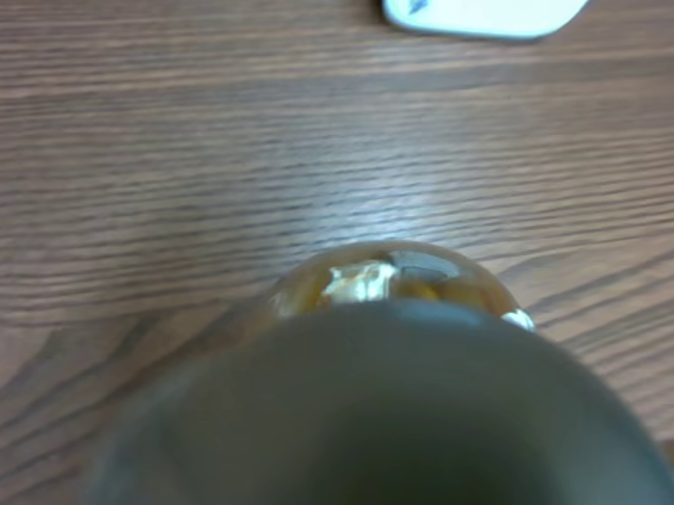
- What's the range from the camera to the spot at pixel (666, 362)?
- 0.204 meters
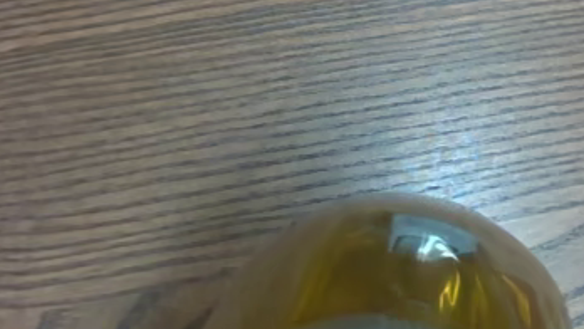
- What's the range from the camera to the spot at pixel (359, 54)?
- 0.194 meters
